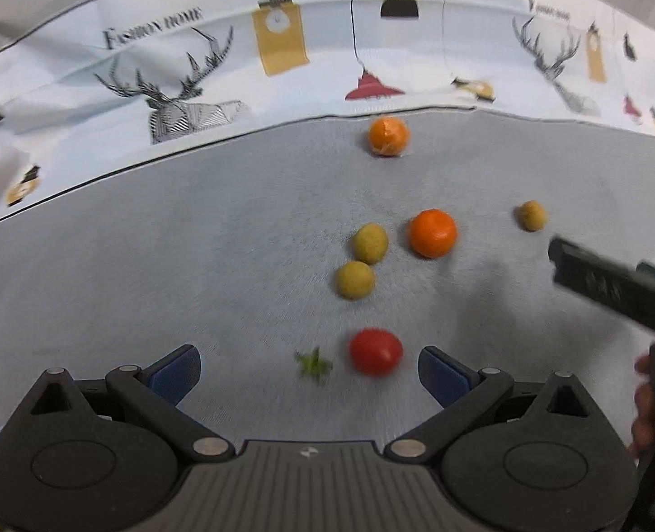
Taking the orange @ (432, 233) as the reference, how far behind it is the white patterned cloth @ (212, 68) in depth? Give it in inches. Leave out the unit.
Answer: 4.7
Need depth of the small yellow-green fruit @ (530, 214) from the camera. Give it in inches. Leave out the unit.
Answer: 10.5
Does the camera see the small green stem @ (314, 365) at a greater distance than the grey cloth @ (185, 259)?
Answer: no
